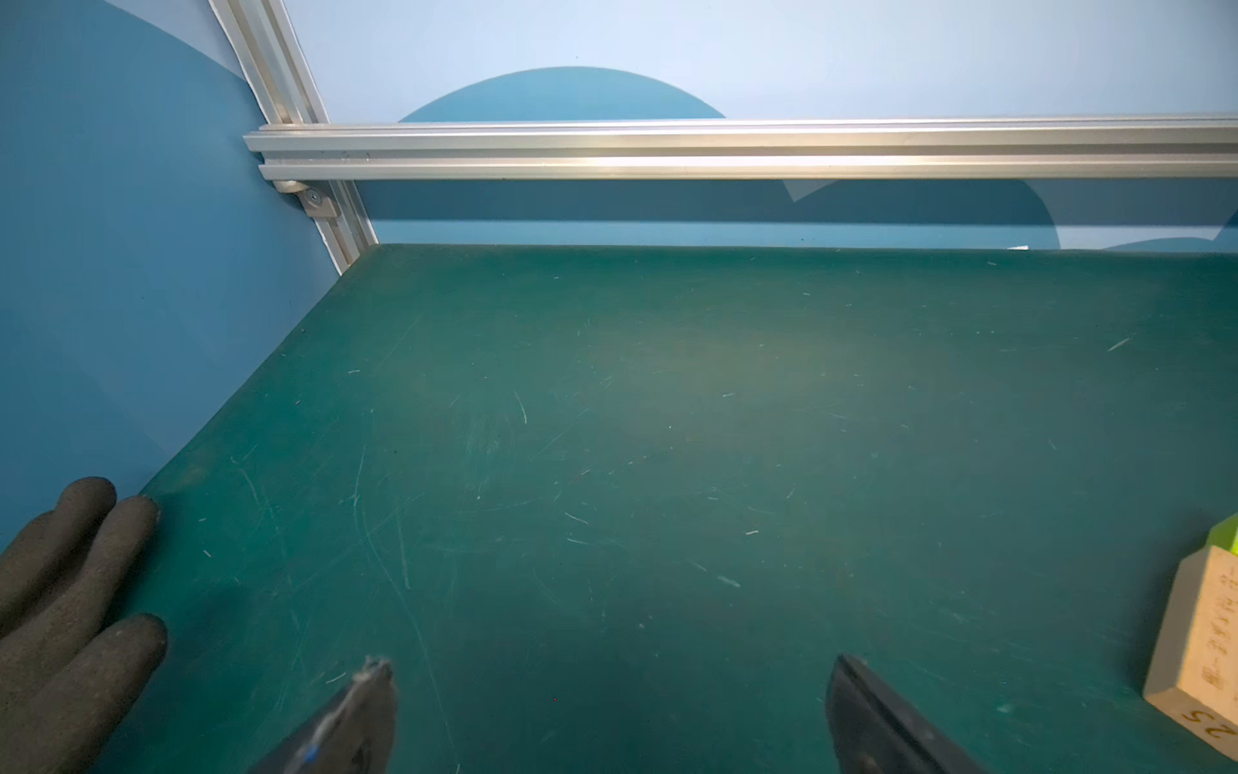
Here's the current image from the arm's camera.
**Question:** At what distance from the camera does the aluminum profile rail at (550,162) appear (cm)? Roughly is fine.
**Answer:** Relative to the camera, the aluminum profile rail at (550,162) sits at a depth of 32 centimeters.

